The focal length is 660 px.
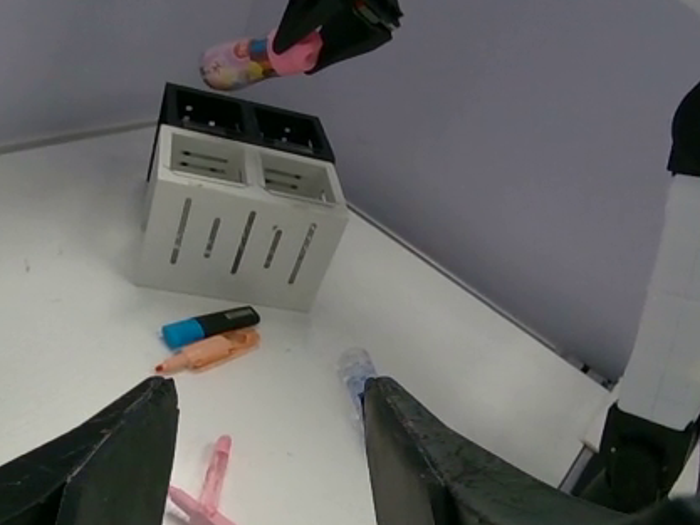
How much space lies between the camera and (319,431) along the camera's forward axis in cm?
58.0

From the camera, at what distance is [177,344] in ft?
1.941

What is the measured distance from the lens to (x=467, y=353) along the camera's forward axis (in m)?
0.765

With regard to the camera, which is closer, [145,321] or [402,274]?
[145,321]

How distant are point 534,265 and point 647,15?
12.04 inches

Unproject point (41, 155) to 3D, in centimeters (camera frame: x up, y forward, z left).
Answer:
(12.8, 76.5, 36.9)

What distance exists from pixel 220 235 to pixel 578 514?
577mm

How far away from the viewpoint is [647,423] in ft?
1.729

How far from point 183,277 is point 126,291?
57mm

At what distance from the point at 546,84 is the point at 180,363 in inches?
20.91

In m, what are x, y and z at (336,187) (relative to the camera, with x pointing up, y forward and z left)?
(0.076, 0.683, 0.015)

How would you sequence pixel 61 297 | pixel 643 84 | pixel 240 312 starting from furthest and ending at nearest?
pixel 643 84, pixel 240 312, pixel 61 297

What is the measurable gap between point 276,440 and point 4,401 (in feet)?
0.729

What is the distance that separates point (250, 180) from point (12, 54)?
339 mm

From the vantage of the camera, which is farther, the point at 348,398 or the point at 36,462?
the point at 348,398

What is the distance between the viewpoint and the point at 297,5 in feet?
1.846

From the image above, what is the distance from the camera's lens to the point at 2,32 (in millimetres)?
701

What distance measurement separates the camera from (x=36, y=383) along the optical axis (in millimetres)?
505

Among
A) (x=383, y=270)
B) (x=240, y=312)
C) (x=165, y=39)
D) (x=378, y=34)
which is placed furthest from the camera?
(x=165, y=39)

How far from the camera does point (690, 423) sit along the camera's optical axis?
518 mm

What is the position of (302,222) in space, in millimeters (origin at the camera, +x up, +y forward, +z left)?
(38, 637, 46)

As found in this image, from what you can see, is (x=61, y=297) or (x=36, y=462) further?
(x=61, y=297)

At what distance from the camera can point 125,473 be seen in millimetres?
100
